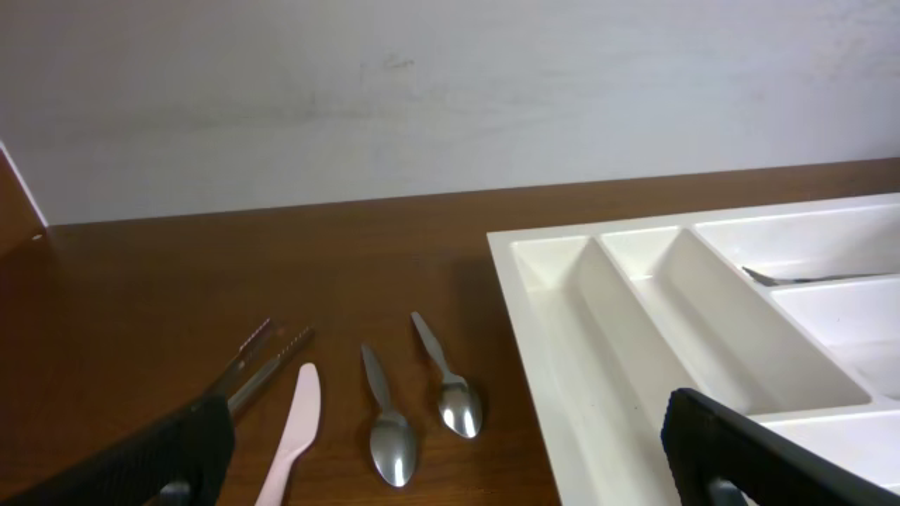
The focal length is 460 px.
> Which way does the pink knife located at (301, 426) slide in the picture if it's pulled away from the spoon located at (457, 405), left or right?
Left
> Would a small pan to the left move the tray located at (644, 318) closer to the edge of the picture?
Yes
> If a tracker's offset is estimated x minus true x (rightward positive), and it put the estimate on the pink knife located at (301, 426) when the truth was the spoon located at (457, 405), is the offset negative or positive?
Negative
